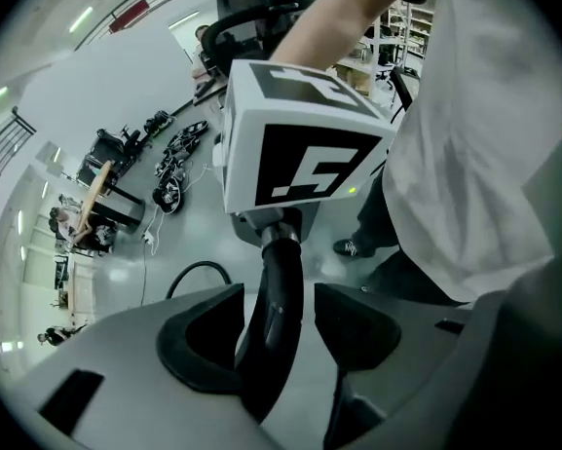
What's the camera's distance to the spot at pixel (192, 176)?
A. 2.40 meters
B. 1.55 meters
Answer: B.
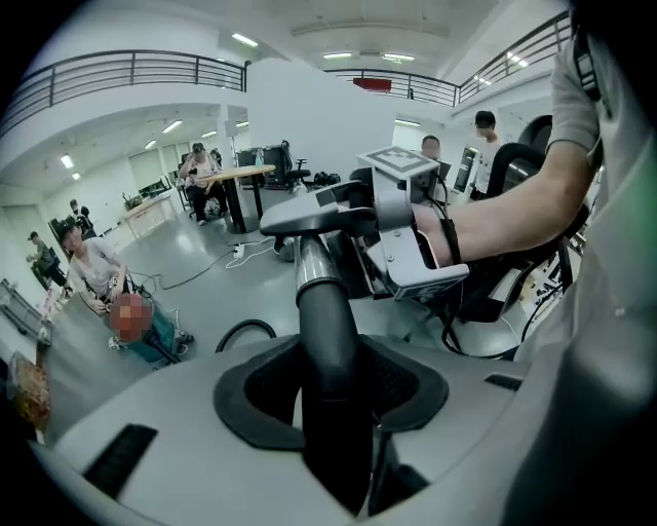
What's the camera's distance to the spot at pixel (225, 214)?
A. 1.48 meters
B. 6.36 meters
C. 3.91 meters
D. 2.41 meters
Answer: D.
